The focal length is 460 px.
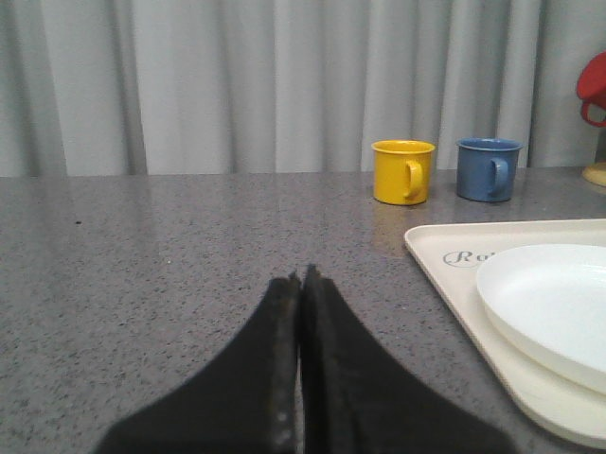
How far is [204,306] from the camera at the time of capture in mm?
341

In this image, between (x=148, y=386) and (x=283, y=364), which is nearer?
(x=283, y=364)

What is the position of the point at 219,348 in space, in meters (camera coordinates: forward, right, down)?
(0.292, -0.053, 0.089)

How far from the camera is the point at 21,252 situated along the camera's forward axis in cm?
44.4

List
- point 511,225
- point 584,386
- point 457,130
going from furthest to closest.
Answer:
point 457,130 > point 511,225 > point 584,386

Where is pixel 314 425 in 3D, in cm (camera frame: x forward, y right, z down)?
(8.3, 0.2, 3.9)

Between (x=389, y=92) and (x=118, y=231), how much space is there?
1.416ft

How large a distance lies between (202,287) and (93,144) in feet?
1.411

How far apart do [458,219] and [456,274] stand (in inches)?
5.83

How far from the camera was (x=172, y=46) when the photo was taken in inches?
26.02

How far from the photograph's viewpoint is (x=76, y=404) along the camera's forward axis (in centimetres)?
24.8

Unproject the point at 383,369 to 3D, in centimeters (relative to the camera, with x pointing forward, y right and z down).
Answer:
(7.7, 1.3, 2.7)

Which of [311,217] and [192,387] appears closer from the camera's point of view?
[192,387]

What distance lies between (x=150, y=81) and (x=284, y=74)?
0.636 feet

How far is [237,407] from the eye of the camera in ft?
0.207

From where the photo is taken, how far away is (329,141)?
72.8cm

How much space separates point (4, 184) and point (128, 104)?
8.31 inches

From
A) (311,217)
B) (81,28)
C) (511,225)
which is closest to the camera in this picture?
(511,225)

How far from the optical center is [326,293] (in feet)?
0.354

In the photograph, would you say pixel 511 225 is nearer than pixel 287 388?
No

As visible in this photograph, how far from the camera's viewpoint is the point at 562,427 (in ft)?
0.700

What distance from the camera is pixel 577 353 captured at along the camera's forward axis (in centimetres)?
28.0

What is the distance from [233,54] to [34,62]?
28.3 cm
